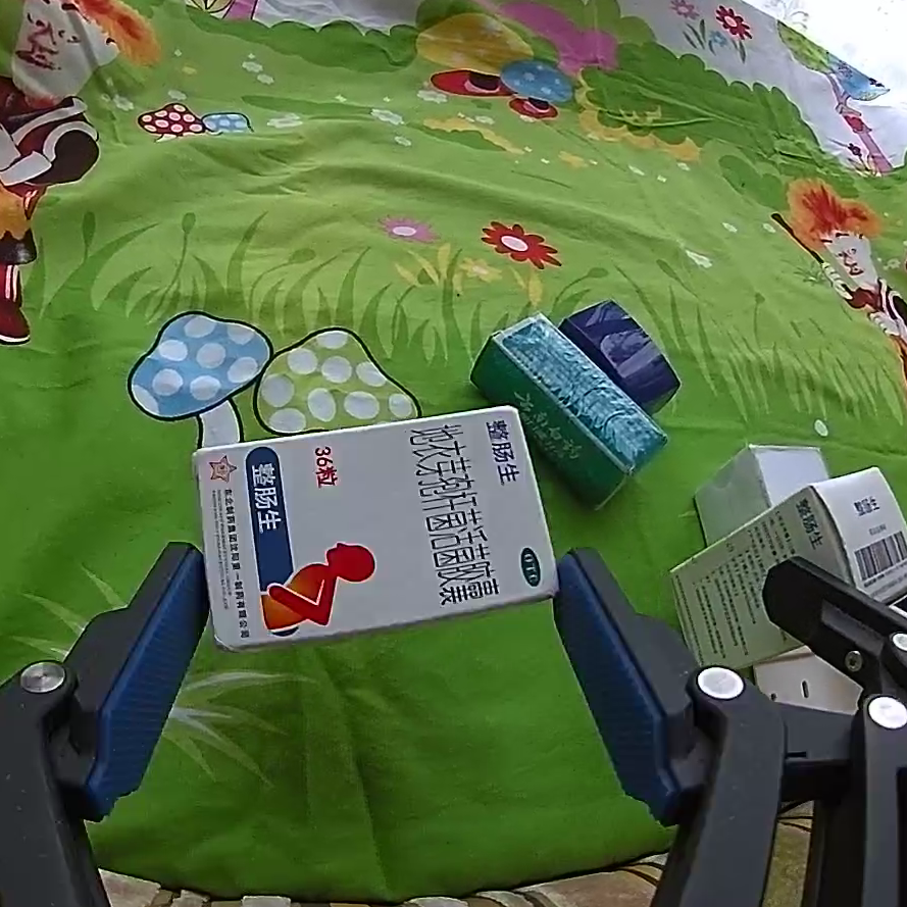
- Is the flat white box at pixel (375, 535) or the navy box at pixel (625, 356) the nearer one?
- the flat white box
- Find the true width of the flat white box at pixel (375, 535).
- approx. 3.9 cm
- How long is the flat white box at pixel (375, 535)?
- approx. 6.5 cm
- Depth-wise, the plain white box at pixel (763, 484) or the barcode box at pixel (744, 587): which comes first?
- the barcode box
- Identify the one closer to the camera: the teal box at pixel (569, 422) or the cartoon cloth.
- the cartoon cloth
